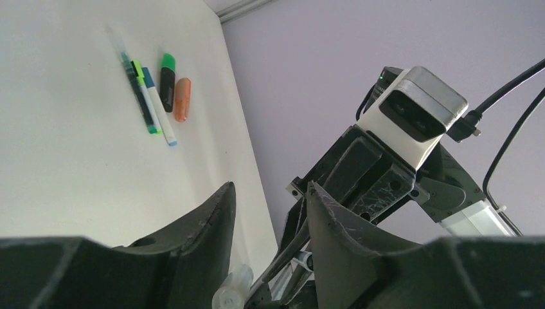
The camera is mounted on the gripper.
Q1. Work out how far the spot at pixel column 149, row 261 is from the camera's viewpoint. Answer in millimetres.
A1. It's roughly 48 millimetres from the lens.

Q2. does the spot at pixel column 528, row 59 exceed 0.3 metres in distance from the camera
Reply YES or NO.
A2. YES

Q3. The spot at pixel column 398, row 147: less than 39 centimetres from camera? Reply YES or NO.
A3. YES

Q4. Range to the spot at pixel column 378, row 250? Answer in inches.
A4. It's roughly 2.5 inches from the lens.

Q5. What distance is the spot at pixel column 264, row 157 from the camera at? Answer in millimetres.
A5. Somewhere near 819 millimetres.

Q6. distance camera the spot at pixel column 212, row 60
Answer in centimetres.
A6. It's roughly 67.8 centimetres from the lens.

